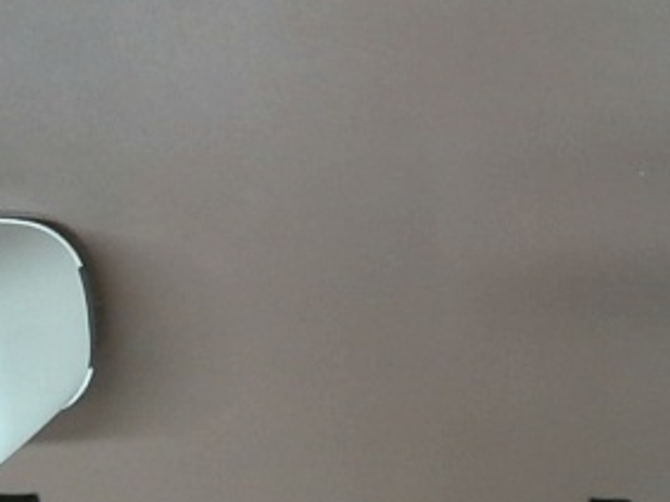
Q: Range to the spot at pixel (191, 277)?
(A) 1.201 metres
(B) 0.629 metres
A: B
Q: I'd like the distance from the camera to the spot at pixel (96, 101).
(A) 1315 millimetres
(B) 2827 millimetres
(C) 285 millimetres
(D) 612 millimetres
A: D
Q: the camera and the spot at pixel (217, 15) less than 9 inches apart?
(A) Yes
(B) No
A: B
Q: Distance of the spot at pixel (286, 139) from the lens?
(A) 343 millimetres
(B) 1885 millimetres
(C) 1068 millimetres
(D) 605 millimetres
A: D
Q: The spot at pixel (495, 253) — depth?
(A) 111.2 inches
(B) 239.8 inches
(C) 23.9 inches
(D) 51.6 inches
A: C
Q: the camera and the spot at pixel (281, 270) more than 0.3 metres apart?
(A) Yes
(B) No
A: A
